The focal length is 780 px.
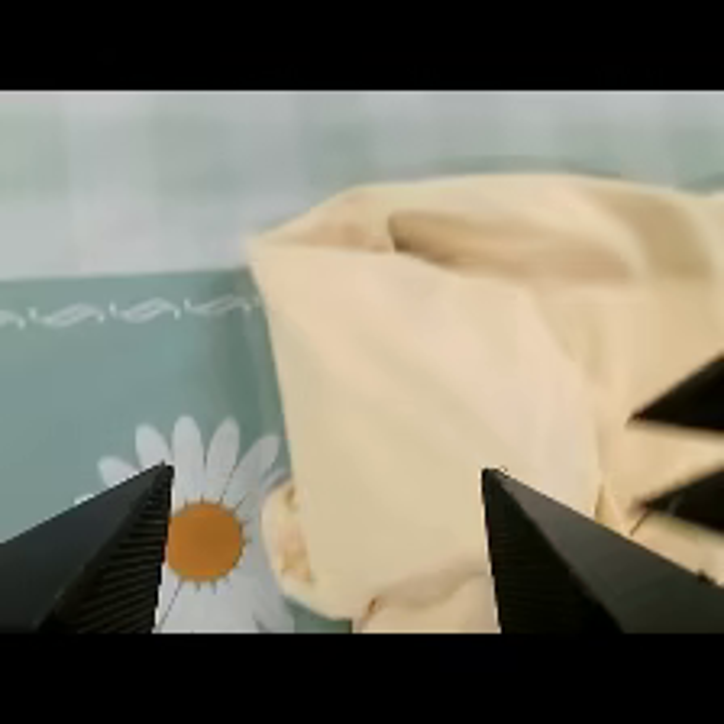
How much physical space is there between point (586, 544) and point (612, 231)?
1.320 ft

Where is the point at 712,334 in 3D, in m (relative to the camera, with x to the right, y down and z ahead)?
(0.227, -0.024, 0.470)

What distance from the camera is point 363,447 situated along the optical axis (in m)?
0.390

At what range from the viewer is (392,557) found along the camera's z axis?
387 millimetres

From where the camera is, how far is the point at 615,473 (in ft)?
1.428

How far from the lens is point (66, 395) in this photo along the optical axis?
1.146ft

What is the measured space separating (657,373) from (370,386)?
18.1 centimetres

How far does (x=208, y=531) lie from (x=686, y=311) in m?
0.310

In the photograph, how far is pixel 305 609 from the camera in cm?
37.0

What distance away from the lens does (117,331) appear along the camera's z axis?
1.182ft

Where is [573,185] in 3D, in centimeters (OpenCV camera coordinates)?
(13.8, -11.1, 45.4)

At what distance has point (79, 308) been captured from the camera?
1.170ft

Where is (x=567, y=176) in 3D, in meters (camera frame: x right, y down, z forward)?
(0.134, -0.116, 0.454)

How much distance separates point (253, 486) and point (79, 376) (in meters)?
0.095

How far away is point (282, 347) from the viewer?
38.4cm

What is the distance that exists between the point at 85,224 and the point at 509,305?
0.224 meters

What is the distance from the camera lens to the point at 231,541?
0.362 meters

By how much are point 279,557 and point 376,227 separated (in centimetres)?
17.6
